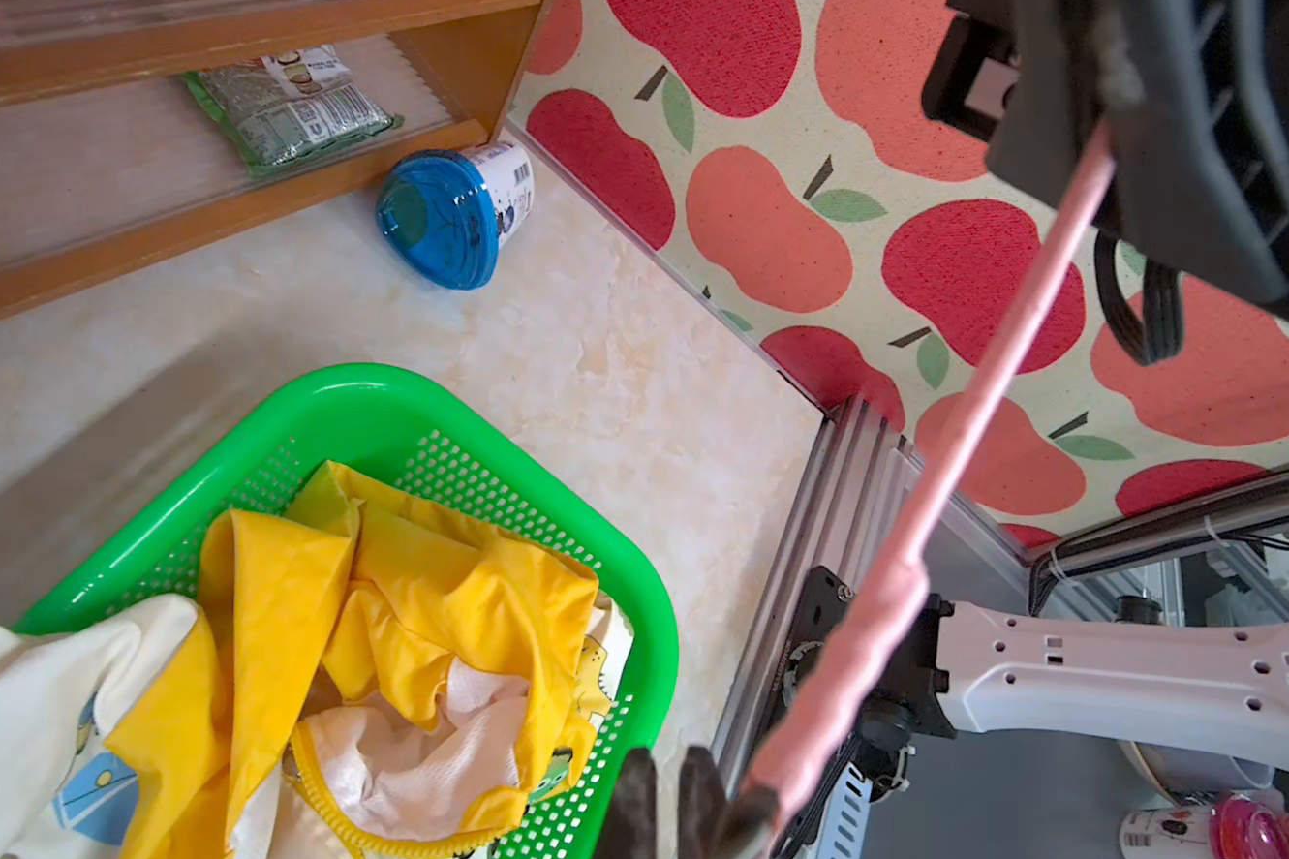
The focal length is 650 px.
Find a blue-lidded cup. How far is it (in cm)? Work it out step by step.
Location: (451, 217)
Endpoints: (378, 229), (530, 211)
Span in the image = sqrt((530 - 378)^2 + (229 - 211)^2) = 153 px
True span ≈ 11.6 cm
Distance = focal length * true span / span in the image = 650 * 11.6 / 153 = 49.3 cm
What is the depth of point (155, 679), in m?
0.268
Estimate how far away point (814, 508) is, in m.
0.628
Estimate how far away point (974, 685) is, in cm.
40.8
